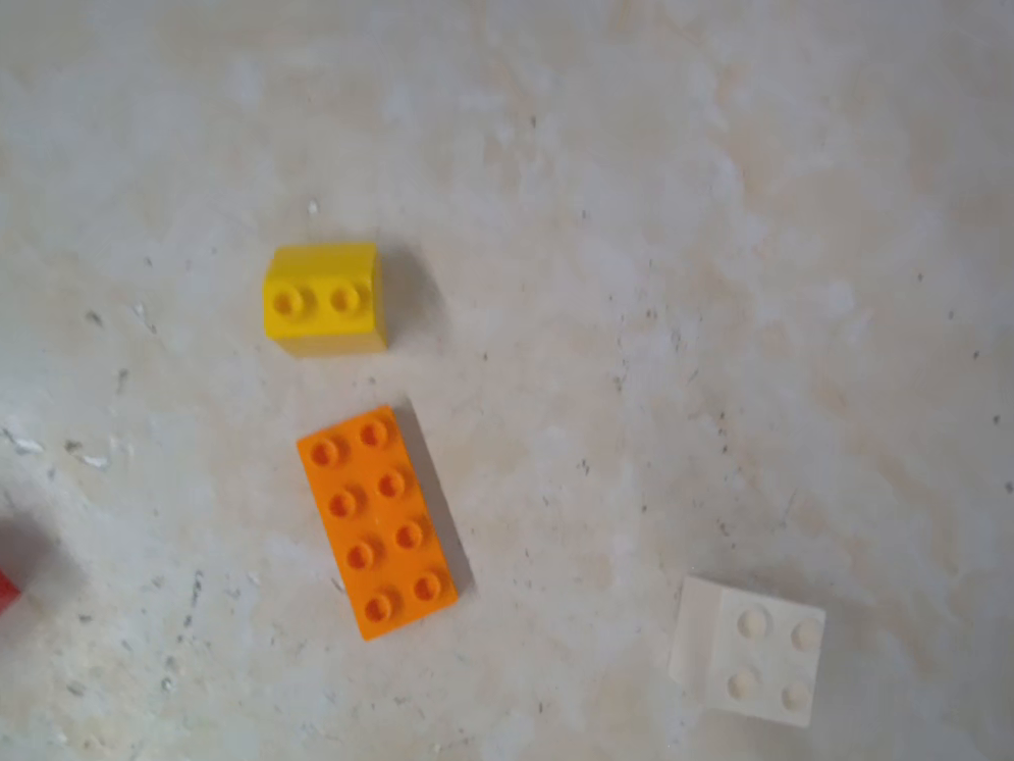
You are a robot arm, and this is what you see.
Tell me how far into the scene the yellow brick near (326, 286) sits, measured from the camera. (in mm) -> 203 mm.
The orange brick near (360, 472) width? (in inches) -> 1.2 in.
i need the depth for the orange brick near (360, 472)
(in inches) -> 8.5 in.
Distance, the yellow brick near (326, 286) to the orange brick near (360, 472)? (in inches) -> 2.1 in.
